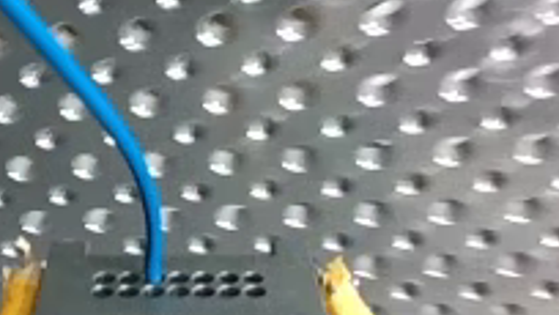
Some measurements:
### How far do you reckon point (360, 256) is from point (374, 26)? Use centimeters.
Roughly 7.4 cm.

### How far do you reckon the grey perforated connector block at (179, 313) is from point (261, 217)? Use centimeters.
Roughly 13.0 cm.

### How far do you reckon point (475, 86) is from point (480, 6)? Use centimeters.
Roughly 2.2 cm.

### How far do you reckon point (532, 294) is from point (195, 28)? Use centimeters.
Roughly 13.0 cm.

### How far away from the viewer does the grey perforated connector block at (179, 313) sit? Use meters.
Roughly 0.113 m.

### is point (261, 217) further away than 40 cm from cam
No.

